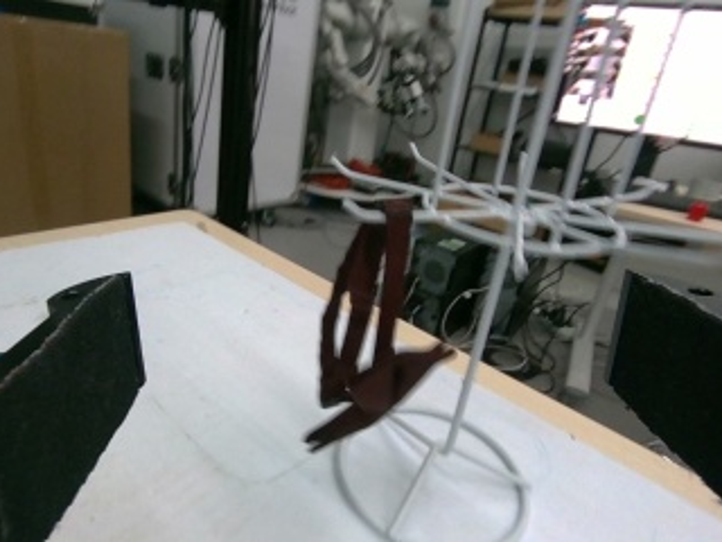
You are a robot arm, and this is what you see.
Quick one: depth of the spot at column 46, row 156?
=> 1.82 metres.
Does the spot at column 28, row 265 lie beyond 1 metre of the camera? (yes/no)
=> No.
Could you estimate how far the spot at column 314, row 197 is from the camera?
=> 3.39 metres.
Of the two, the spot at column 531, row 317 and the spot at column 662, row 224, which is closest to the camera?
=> The spot at column 662, row 224.
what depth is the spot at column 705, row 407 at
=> 0.08 metres.
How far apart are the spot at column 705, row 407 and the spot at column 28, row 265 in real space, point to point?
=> 0.64 metres.
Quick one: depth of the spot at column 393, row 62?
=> 3.41 metres.
